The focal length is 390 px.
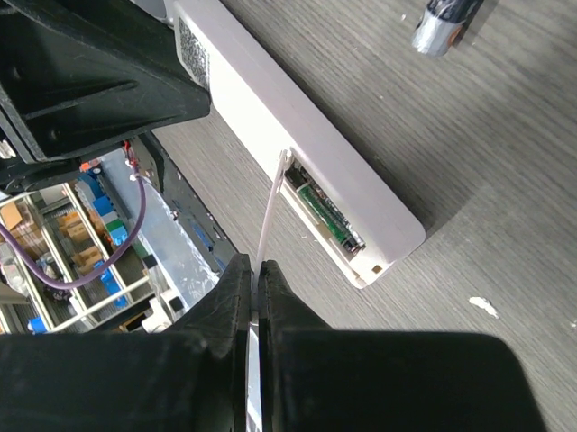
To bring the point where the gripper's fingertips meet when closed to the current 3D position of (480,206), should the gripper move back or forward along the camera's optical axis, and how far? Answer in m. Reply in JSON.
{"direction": "back", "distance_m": 0.029}

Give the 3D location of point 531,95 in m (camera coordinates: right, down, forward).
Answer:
(0.057, -0.028, 0.094)

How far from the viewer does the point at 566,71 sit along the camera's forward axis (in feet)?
0.284

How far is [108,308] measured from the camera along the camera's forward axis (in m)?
3.139

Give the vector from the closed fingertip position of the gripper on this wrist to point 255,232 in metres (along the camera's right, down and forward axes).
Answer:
(-0.012, -0.005, 0.135)

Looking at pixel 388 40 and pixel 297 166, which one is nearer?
pixel 388 40

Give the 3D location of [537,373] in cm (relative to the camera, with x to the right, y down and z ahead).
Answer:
(8.3, 5.2, 13.4)

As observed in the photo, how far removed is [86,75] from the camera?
0.520 feet

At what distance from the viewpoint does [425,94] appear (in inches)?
4.57

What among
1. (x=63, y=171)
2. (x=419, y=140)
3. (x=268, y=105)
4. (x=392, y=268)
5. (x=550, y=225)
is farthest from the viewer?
(x=63, y=171)

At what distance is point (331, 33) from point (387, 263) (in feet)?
0.264

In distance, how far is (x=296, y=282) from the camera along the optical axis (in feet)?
0.877

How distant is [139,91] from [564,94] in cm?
15.4

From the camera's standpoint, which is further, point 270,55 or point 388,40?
point 270,55

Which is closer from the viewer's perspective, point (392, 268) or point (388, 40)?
point (388, 40)

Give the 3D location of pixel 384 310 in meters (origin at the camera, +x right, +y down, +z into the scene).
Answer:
(0.047, 0.046, 0.193)

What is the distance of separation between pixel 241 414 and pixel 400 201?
96mm

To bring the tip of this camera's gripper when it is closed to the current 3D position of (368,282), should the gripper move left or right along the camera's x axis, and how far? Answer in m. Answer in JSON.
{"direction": "right", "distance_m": 0.043}

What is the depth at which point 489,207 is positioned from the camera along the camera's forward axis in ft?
0.386

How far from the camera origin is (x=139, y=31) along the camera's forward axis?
0.625ft

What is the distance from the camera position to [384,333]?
0.035 m

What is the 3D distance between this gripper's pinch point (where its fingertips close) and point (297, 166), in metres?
0.039

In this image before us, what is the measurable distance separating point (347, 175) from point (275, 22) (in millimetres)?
69

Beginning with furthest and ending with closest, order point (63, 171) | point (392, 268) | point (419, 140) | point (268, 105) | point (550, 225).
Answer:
point (63, 171), point (392, 268), point (268, 105), point (419, 140), point (550, 225)

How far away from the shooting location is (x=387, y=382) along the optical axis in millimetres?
32

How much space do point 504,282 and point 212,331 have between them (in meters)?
0.098

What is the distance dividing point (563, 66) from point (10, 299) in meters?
1.068
